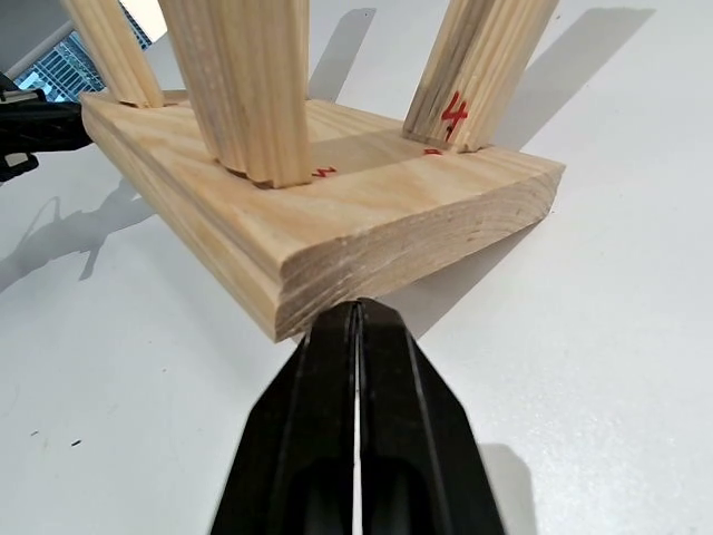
The leg bases at pixel (452, 118): less than 40 centimeters from camera? Answer: yes
At what distance from the camera does the point at (331, 115) appear? Answer: Looks like 20.3 centimeters.
By how much does the camera's distance to the point at (495, 153) exceed its distance to the point at (241, 125)? Answer: Around 6.1 centimeters, I think.
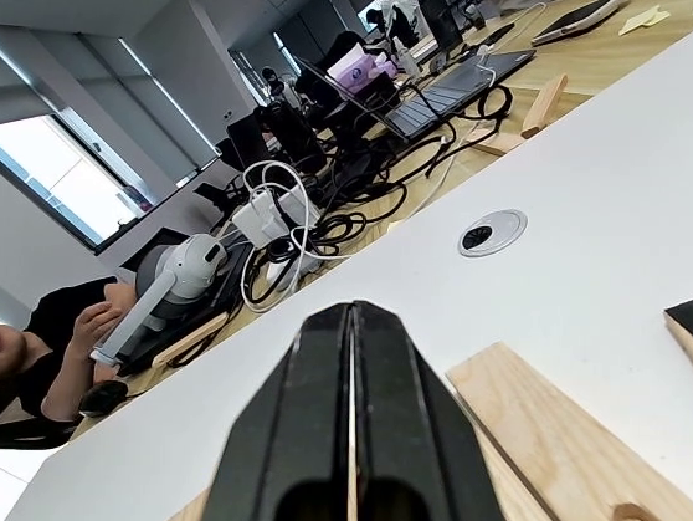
The point at (472, 213): less than 20 centimeters from camera? Answer: no
At what distance from the camera does the point at (558, 100) appear? Answer: Looks like 45.0 centimeters.
By how much does the camera's distance to the point at (431, 131) exceed its distance to the point at (468, 151)? Answer: Around 17.2 centimeters, I think.
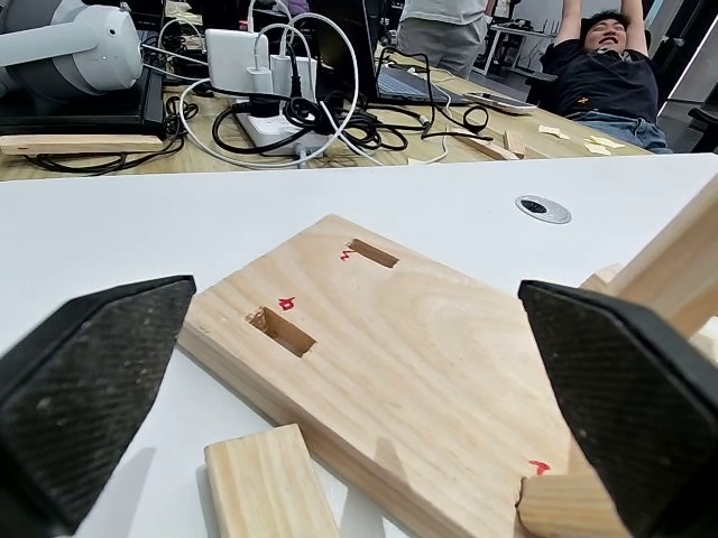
The point at (7, 74): less than 68 centimeters from camera? Answer: yes
At what distance from the camera does the board at pixel (404, 349) appear? Answer: Looks like 17.0 centimeters.
By how much does the camera's distance to the point at (325, 131) exceed its distance to the point at (578, 519)? Answer: Around 30.4 centimeters, I think.
